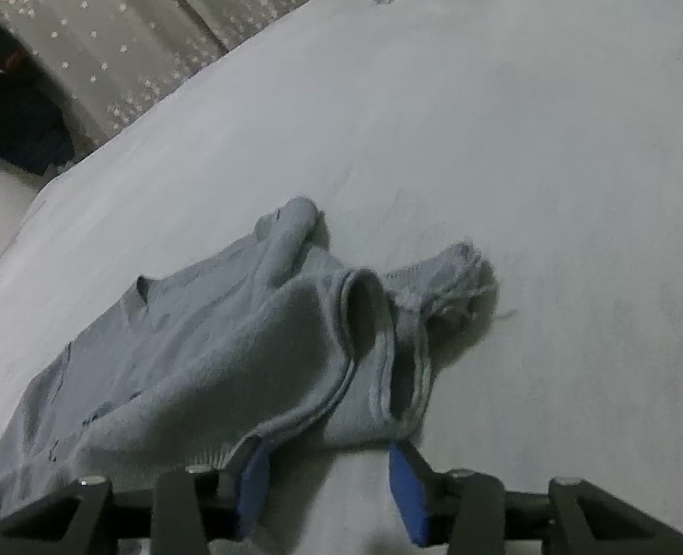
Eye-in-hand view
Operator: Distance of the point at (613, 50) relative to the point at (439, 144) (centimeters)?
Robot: Estimated: 17.4 cm.
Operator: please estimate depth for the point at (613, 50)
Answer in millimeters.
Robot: It's about 323 mm away.
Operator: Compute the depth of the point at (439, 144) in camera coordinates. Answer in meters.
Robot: 0.353 m from the camera.
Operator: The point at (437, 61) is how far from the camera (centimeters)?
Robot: The camera is 47.3 cm from the point at (437, 61).
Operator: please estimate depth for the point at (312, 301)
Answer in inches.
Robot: It's 8.8 in away.
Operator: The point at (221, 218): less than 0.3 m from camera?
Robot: no
